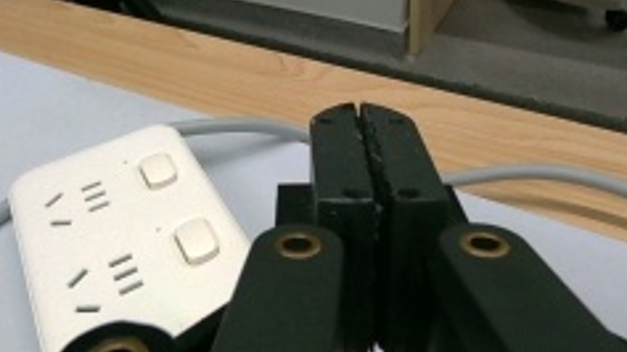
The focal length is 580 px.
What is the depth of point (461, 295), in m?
0.061
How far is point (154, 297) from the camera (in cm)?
17.9
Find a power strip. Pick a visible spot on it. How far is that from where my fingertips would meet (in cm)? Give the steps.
Where the fingertips would meet: at (353, 149), depth ≈ 11.2 cm
Power strip: at (133, 242), depth ≈ 19.8 cm
Forward = object depth − fingertip depth = 19.8 − 11.2 = 8.6 cm
Right of the fingertips ≈ -6.9 cm
Down from the fingertips ≈ 3.7 cm
Total distance = √(forward² + right² + down²) = √(8.6² + (-6.9)² + 3.7²) = 11.6 cm
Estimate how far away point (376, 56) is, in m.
1.489
